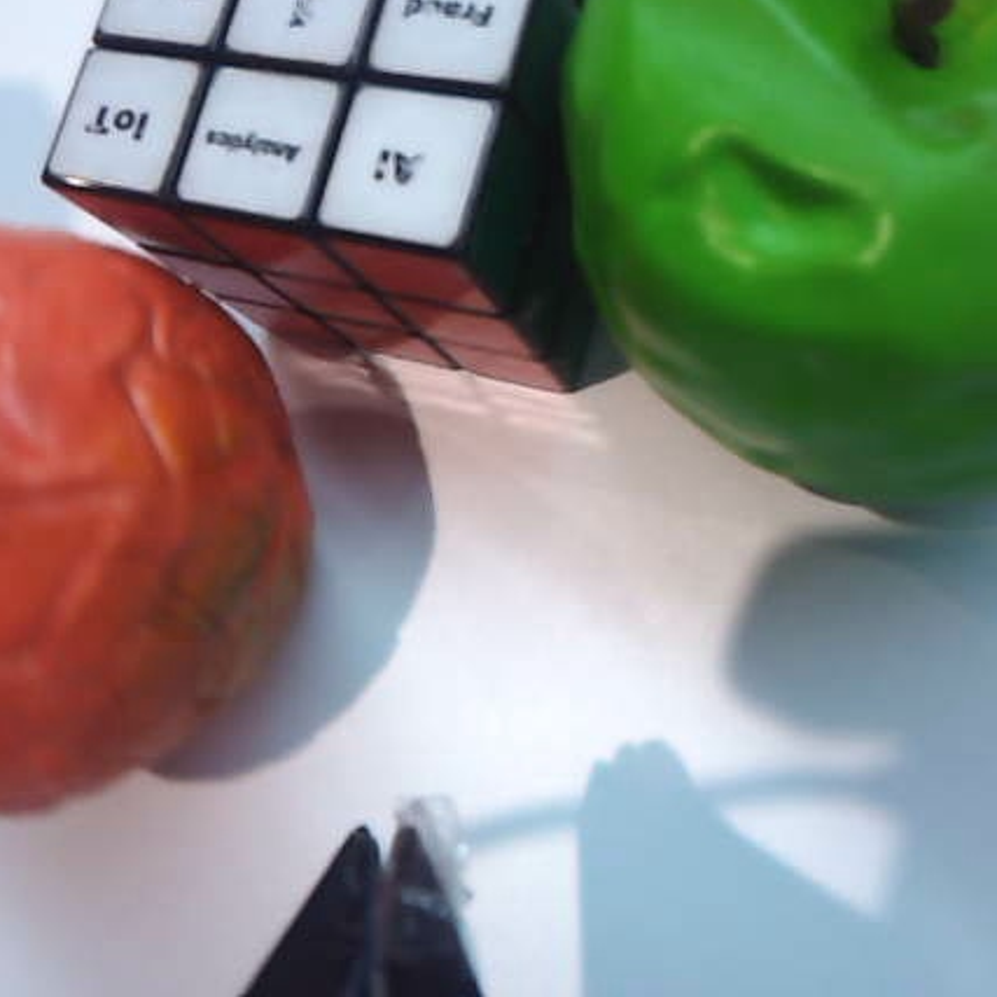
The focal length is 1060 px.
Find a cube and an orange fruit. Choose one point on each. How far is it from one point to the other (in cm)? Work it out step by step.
Cube: pixel (314, 115), depth ≈ 12.0 cm
Orange fruit: pixel (22, 507), depth ≈ 11.3 cm
Offset across the image ≈ 5.3 cm
Depth offset = 12.0 - 11.3 = 0.7 cm
Distance = √(offset across the image² + depth offset²) = √(5.3² + 0.7²) = 5.3 cm
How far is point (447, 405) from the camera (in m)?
0.172
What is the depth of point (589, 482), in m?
0.163
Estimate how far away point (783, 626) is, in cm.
15.1
